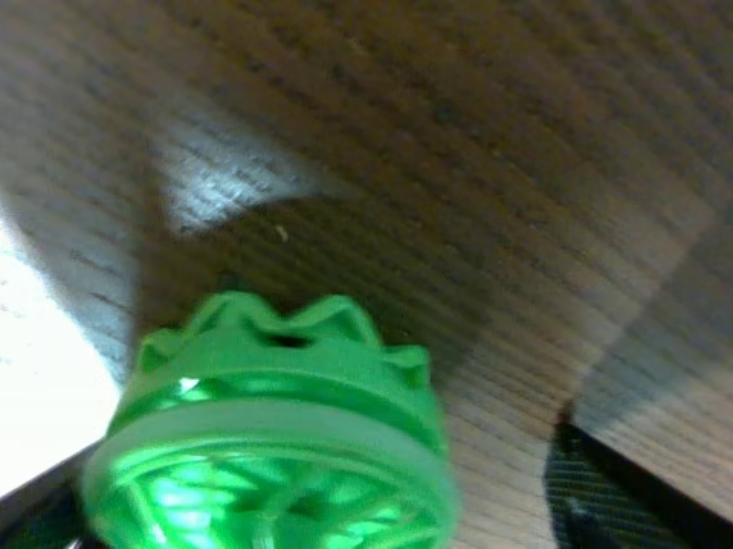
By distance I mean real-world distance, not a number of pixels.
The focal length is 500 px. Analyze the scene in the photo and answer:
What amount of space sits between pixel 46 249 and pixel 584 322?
0.255 ft

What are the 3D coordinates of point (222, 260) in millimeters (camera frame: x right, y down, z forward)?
(-20, -2, 66)

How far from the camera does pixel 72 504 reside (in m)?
0.073

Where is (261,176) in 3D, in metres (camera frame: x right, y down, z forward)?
(-0.012, -0.012, 0.058)

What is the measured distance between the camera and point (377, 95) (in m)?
0.052

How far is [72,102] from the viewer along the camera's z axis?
5.2 cm

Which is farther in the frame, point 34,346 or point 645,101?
point 34,346

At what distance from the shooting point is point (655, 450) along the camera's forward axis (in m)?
0.102

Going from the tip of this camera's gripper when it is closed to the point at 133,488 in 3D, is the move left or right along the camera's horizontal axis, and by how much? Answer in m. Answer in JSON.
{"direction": "left", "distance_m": 0.025}

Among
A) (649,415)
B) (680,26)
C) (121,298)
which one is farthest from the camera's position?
(649,415)

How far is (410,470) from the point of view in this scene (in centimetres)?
6.2

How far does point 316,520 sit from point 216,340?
2.9 centimetres

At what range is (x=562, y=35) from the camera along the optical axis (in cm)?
4.9

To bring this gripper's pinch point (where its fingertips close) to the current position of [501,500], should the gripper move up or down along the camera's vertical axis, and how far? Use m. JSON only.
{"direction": "down", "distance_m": 0.019}

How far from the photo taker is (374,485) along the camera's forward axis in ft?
0.209

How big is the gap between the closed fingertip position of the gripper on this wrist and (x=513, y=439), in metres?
0.034

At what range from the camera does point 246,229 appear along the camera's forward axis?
63 millimetres

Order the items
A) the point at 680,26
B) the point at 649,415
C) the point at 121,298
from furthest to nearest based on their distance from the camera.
1. the point at 649,415
2. the point at 121,298
3. the point at 680,26

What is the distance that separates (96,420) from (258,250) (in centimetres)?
5.4

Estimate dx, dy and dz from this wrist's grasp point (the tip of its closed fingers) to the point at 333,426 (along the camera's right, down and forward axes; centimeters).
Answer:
(0.2, -1.6, -3.6)

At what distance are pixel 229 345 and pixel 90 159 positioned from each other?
28 mm

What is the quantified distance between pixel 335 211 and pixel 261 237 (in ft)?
0.034

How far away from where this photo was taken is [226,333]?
6.4 cm

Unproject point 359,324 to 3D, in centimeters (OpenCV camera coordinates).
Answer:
(-0.1, 0.7, 7.0)

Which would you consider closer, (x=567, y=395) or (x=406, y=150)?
(x=406, y=150)

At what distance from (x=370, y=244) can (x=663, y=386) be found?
0.198 feet

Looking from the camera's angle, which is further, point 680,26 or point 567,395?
point 567,395
